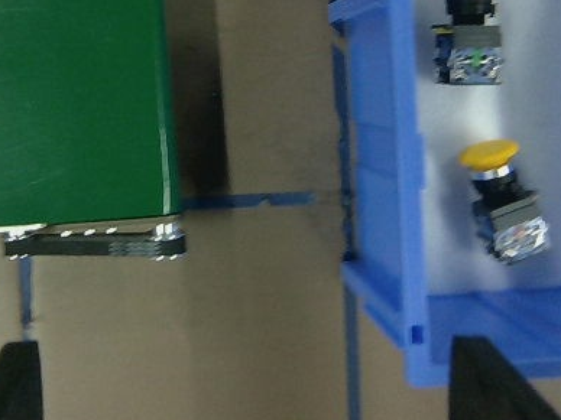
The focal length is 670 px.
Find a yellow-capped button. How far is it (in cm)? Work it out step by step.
Position in the image: (489, 155)
Endpoints: (459, 161), (518, 149)
Size in pixels = √((518 − 459)² + (161 − 149)²) = 60 px
Physical size ≈ 3.8 cm
Depth = focal length × physical size ÷ size in pixels = 670 × 3.8 ÷ 60 = 42.4 cm
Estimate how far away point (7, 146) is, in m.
0.420
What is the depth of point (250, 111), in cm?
49.4
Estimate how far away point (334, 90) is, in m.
0.496
